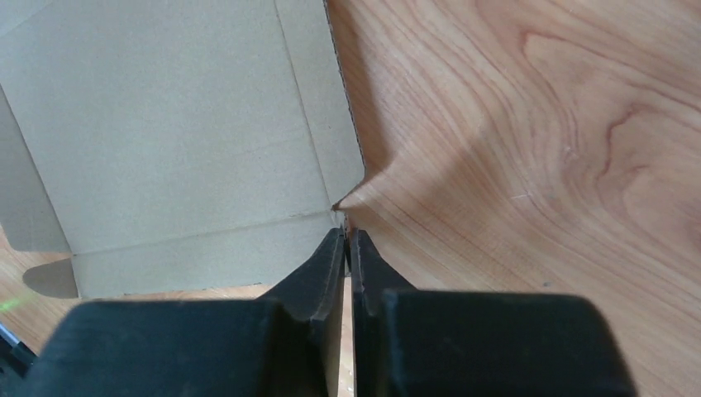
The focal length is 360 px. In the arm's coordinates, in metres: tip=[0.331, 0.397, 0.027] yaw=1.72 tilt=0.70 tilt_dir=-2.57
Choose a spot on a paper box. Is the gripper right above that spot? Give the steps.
Paper box: at (181, 160)
Going straight down, the gripper lands at: (339, 232)
Gap right in the image ≈ -0.083 m
Gap up in the image ≈ 0.029 m
Image right, in the arm's axes = (cos(yaw), sin(yaw)) = (cos(1.72), sin(1.72)) = (-0.149, 0.989)
Image up, in the arm's axes = (-sin(yaw), cos(yaw)) = (-0.989, -0.149)
Move = gap right × image right + gap up × image up = -0.083 × (-0.149, 0.989) + 0.029 × (-0.989, -0.149) = (-0.016, -0.086) m
Goal = tip + move = (0.331, 0.397) + (-0.016, -0.086) = (0.315, 0.311) m
Length of the move = √((-0.016)² + (-0.086)²) = 0.087 m
Lined up (within 0.02 m)? 0.087 ≥ 0.02, so no
